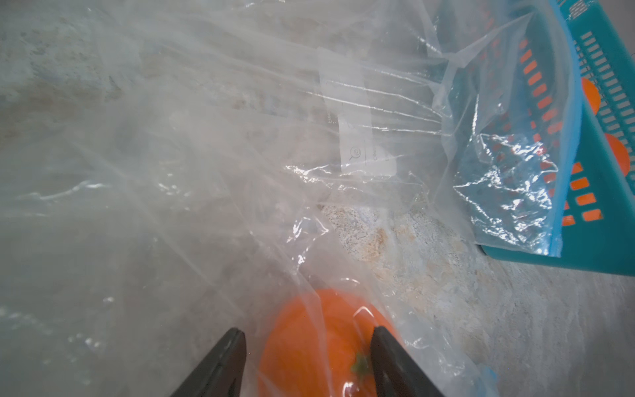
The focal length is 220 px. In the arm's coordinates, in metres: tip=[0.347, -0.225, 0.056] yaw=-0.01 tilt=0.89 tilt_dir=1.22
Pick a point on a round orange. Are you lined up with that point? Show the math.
Round orange: at (312, 375)
Spot straight below the gripper: (311, 329)
Offset right in the image: about -0.001 m
Offset up in the image: about -0.015 m
Image right, in the arm's axes = (cos(yaw), sin(yaw)) = (cos(-0.01), sin(-0.01)) = (1.000, -0.010)
Image up, in the arm's axes = (-sin(yaw), cos(yaw)) = (0.010, 1.000)
Move = offset right * image right + offset up * image up = -0.001 * (1.000, -0.010) + (-0.015) * (0.010, 1.000) = (-0.001, -0.015) m
Goal = tip + move = (0.347, -0.225) + (-0.001, -0.015) = (0.346, -0.240) m
Length of the move = sqrt((-0.001)^2 + (-0.015)^2) = 0.015 m
Lined up (within 0.02 m)? 0.015 < 0.02, so yes
